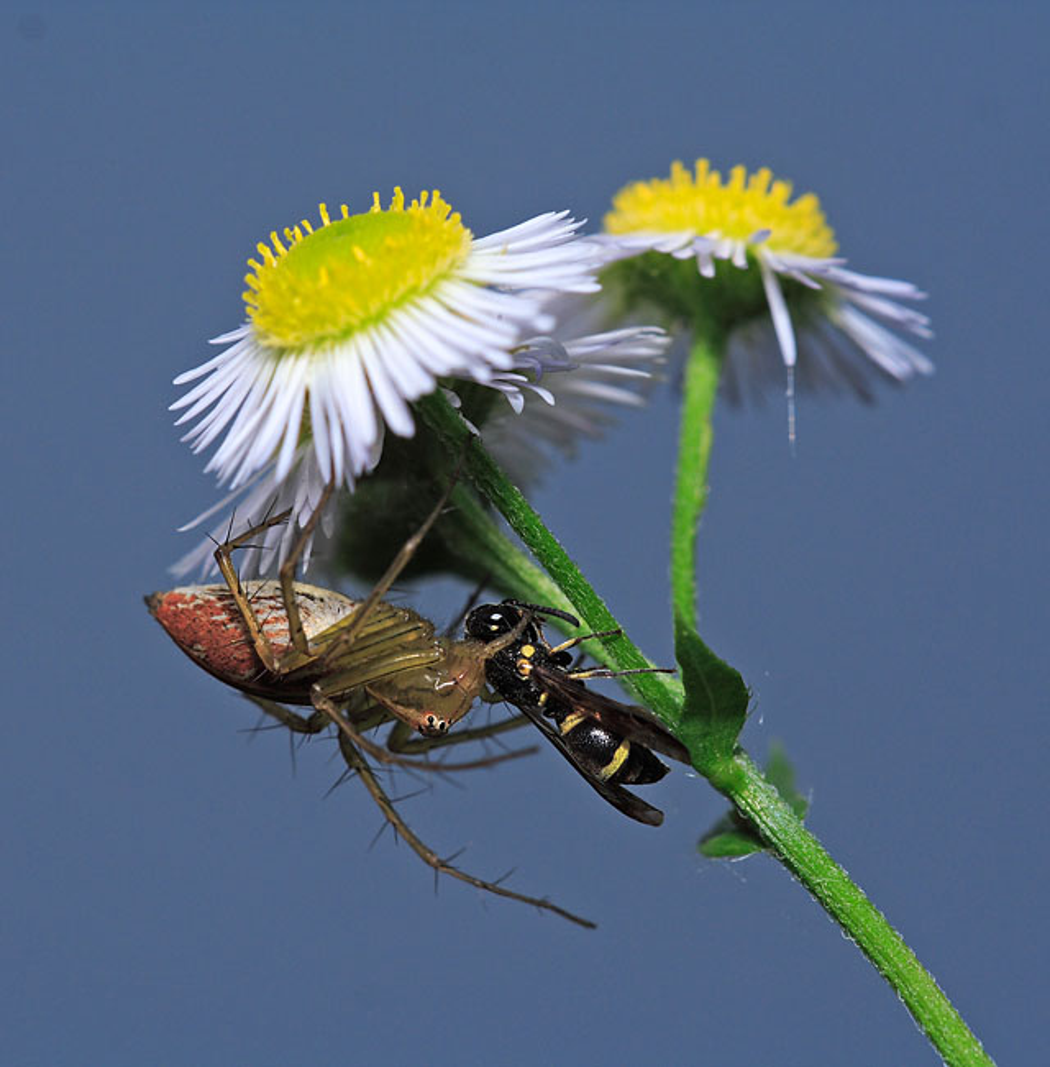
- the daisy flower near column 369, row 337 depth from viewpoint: 7.0cm
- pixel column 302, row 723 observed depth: 7.7cm
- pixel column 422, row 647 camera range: 7.5cm
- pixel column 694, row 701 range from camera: 6.9cm
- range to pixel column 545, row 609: 7.6cm
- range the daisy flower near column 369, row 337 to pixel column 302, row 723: 1.6cm
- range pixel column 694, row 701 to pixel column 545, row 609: 0.9cm
